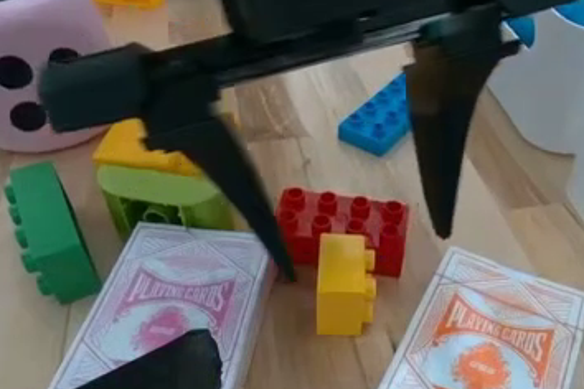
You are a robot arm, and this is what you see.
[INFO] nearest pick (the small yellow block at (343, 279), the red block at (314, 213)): small yellow block
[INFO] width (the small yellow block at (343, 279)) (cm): 2.4
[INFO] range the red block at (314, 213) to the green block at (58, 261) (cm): 11.3
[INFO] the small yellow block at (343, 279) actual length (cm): 4.3
